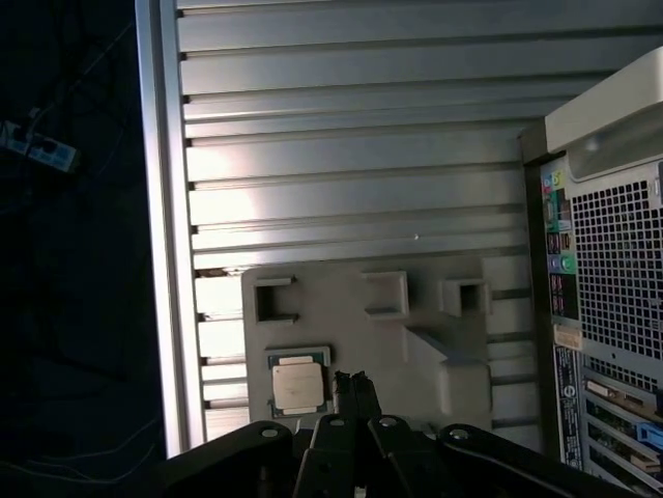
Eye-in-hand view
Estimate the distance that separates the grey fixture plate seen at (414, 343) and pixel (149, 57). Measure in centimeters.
34.4cm
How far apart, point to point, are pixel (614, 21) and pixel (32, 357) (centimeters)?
148.0cm
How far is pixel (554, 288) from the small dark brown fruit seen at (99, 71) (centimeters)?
Not in the image
